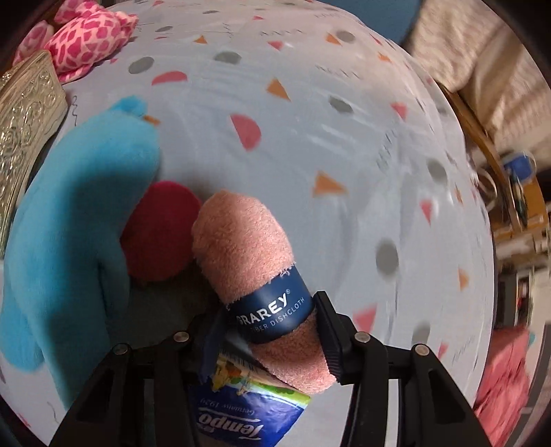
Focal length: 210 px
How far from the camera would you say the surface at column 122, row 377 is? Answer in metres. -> 0.046 metres
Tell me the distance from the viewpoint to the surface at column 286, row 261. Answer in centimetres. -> 10.1 centimetres
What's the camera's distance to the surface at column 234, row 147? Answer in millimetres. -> 151 millimetres
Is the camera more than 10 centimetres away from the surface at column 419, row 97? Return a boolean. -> true
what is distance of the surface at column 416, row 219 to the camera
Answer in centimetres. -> 18.1 centimetres
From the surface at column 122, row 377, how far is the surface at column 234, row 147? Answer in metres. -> 0.159 metres
